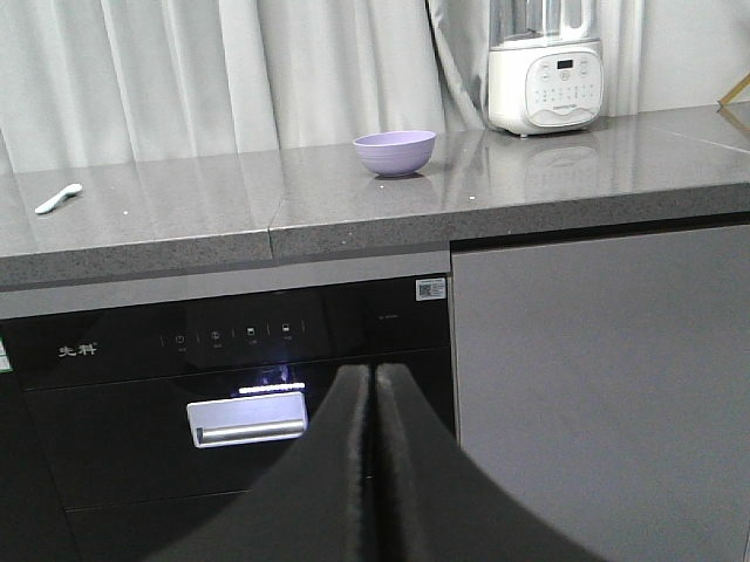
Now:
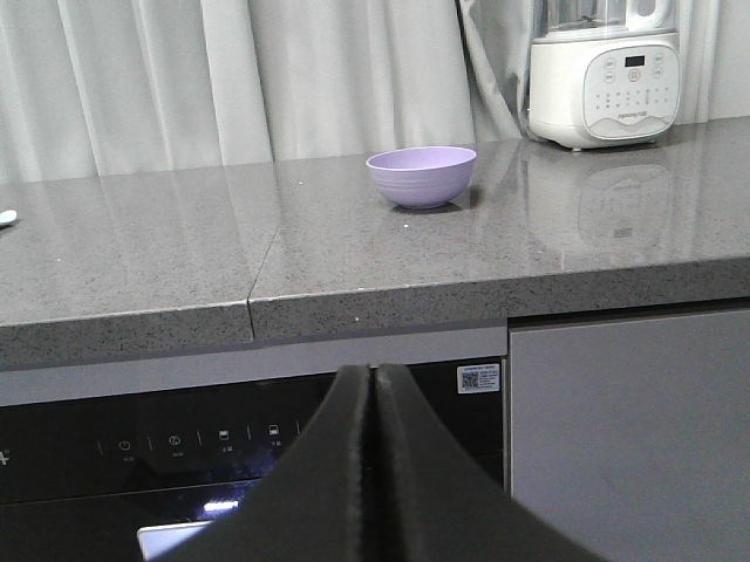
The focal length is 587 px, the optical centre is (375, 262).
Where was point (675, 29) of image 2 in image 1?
[598, 39]
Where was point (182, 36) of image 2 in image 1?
[205, 47]
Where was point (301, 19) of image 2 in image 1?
[302, 32]
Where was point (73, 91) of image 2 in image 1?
[115, 93]
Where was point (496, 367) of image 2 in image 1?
[443, 280]
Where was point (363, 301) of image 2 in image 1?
[348, 229]
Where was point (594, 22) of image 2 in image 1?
[537, 34]
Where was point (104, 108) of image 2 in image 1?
[141, 106]
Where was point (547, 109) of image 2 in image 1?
[501, 104]
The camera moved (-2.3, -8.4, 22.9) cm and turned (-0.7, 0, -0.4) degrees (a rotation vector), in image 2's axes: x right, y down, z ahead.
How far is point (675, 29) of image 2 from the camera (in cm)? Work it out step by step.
In image 1: (598, 39)
Lens distortion: small
With the camera's turn undone = (598, 39) rotated by (0.7, 0, 0.4) degrees = (601, 32)
Disparity in x = 601 - 675 = -74 px
Pixels from centre = 601 - 375 = 226 px
Depth = (focal length × move right - pixels from centre × move ahead) / disparity = (587 × (-2.3) - 226 × 22.9) / (-74) = (-1350.1 - 5175.4) / (-74) = -6525.5 / (-74) = 88.2 cm
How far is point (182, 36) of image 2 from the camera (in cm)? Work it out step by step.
In image 1: (205, 47)
Lens distortion: small
With the camera's turn undone = (205, 47) rotated by (0.7, 0, 0.4) degrees = (206, 38)
Disparity in x = 206 - 182 = 24 px
Pixels from centre = 206 - 375 = -169 px
Depth = (focal length × move right - pixels from centre × move ahead) / disparity = (587 × (-2.3) - (-169) × 22.9) / 24 = (-1350.1 - (-3870.1)) / 24 = 2520 / 24 = 105.0 cm
